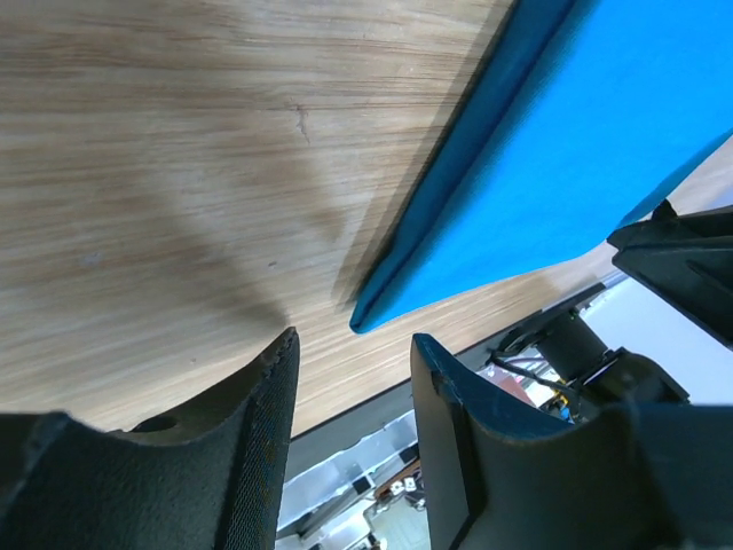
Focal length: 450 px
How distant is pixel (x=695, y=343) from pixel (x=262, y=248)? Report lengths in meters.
~0.813 meters
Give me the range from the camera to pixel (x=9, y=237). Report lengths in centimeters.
~6.8 centimeters
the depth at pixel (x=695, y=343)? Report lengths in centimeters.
~70.2 centimeters
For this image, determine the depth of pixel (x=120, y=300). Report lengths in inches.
~3.7 inches
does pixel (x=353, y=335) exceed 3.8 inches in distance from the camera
yes
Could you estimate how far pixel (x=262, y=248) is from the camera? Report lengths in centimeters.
~10.8 centimeters
